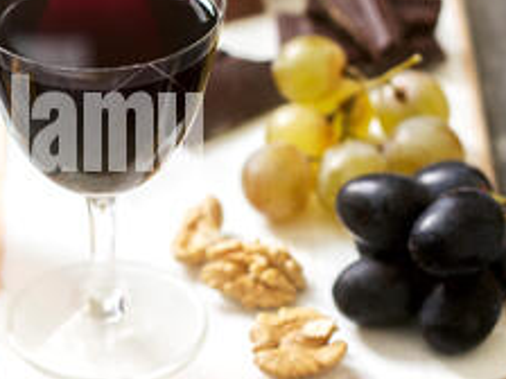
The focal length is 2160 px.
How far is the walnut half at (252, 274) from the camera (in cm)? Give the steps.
Edges: (203, 262), (305, 289)
Real span ≈ 3.2 cm
Span in the image = sqrt((305 - 203)^2 + (289 - 262)^2) = 106 px
Distance = focal length * real span / span in the image = 2160 * 3.2 / 106 = 65.2 cm
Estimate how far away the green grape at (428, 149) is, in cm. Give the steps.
Edges: (383, 155), (457, 134)
Real span ≈ 2.5 cm
Span in the image = sqrt((457 - 383)^2 + (155 - 134)^2) = 77 px
Distance = focal length * real span / span in the image = 2160 * 2.5 / 77 = 70.1 cm
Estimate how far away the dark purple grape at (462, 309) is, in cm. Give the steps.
Edges: (419, 313), (501, 313)
Real span ≈ 2.4 cm
Span in the image = 501 - 419 = 82 px
Distance = focal length * real span / span in the image = 2160 * 2.4 / 82 = 63.2 cm
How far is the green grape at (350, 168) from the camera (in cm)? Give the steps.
Edges: (317, 197), (380, 150)
Real span ≈ 2.5 cm
Span in the image = sqrt((380 - 317)^2 + (197 - 150)^2) = 79 px
Distance = focal length * real span / span in the image = 2160 * 2.5 / 79 = 68.4 cm
